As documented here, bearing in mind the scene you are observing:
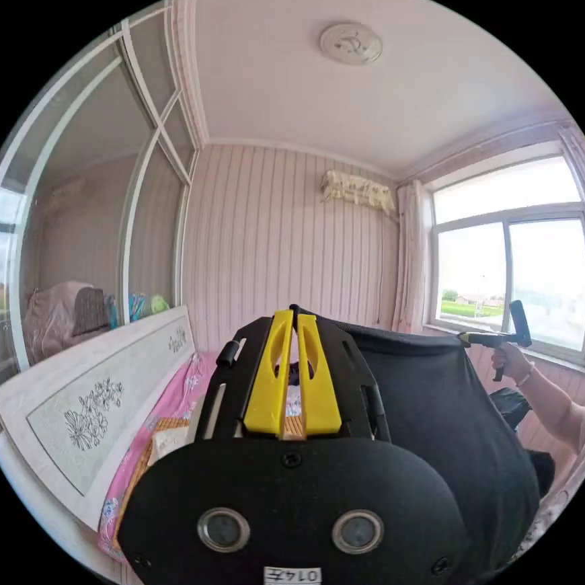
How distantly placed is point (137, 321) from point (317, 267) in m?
2.347

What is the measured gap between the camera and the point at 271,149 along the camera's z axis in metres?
2.565

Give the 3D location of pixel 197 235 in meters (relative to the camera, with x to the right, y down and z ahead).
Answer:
(-1.324, -0.810, 2.417)

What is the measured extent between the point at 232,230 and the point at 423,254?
300.5 centimetres

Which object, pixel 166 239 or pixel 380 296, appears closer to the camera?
pixel 166 239

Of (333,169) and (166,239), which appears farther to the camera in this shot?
(333,169)

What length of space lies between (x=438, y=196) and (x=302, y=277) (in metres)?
3.087

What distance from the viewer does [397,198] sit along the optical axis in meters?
3.099

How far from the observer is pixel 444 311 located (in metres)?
2.554

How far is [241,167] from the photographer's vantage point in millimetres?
2489

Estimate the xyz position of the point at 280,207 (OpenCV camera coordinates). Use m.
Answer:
(-0.177, -1.251, 2.653)

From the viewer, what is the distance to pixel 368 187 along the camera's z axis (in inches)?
108.23

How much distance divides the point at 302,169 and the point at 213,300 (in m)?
2.420

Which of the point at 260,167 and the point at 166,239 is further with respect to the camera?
the point at 260,167

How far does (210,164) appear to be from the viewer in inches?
93.60

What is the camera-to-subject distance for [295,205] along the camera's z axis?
8.858 feet

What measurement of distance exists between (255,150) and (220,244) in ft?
5.328

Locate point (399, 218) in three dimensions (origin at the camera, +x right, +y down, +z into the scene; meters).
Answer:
(1.970, -1.429, 3.088)

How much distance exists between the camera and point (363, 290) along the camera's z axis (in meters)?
2.991

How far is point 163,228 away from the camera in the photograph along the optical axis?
6.475 feet

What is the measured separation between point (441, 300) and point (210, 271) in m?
3.766
